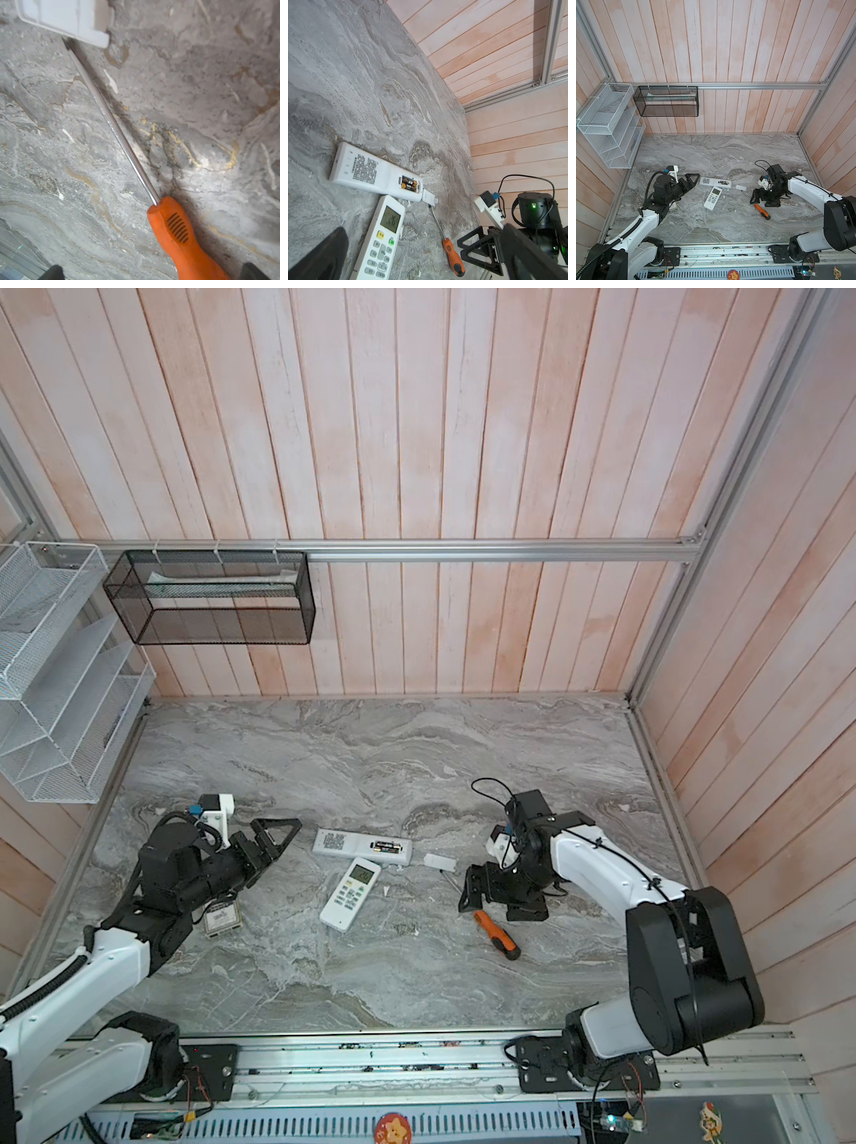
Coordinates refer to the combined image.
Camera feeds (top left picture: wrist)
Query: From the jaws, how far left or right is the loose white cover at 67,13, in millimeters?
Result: 41 to the left
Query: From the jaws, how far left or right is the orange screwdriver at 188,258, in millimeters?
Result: 23 to the right
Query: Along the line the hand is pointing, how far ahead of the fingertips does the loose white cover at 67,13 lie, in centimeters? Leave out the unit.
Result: 5.8
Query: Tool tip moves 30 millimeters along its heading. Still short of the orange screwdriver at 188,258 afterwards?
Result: No
